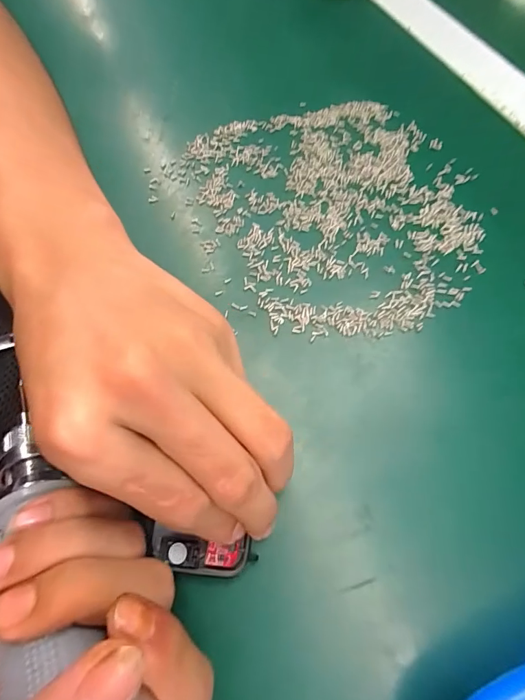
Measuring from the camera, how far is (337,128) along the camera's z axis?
10.04 inches

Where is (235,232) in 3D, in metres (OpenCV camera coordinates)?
(-0.015, -0.071, 0.235)

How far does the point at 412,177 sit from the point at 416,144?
0.029m

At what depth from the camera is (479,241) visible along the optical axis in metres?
0.226

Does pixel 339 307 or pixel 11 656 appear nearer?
pixel 11 656

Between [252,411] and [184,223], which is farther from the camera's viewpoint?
[184,223]

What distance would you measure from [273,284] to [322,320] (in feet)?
0.109

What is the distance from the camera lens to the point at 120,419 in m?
0.120

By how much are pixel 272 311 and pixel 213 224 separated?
0.219 feet

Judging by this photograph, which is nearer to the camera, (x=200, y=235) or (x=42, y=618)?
(x=42, y=618)

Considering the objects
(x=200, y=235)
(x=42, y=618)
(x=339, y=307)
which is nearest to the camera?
(x=42, y=618)

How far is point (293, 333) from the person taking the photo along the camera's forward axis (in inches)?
8.44

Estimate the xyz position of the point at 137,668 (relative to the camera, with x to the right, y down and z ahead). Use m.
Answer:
(-0.032, 0.080, 0.122)

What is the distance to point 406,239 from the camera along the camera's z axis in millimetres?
228

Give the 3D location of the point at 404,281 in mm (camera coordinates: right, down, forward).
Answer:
(76, -39, 219)

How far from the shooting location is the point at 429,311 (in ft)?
0.701

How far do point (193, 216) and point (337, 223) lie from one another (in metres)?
0.085

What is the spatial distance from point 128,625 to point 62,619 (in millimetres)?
24

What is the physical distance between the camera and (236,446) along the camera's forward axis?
13.7cm

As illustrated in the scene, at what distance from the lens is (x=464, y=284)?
21.7cm

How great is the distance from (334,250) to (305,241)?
0.017 metres

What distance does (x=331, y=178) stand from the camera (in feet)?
0.796

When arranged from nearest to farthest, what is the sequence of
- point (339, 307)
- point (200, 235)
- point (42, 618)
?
point (42, 618) < point (339, 307) < point (200, 235)
